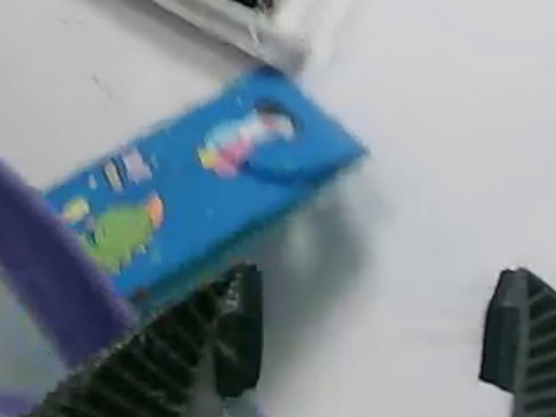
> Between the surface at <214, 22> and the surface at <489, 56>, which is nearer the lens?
the surface at <489, 56>
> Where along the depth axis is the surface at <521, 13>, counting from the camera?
57.2cm
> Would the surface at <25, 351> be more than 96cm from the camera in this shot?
nope
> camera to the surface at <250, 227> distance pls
54.0cm
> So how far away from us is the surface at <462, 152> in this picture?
57.2cm
